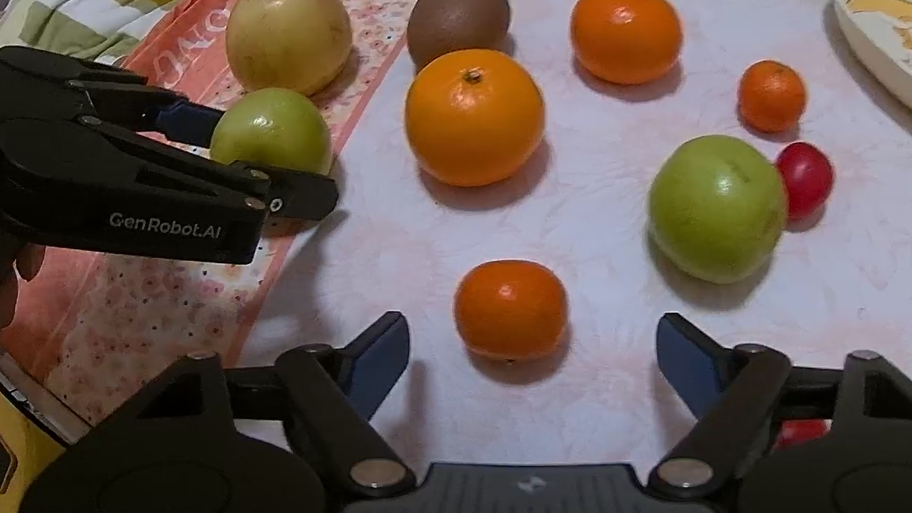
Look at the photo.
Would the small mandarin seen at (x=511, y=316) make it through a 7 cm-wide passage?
yes
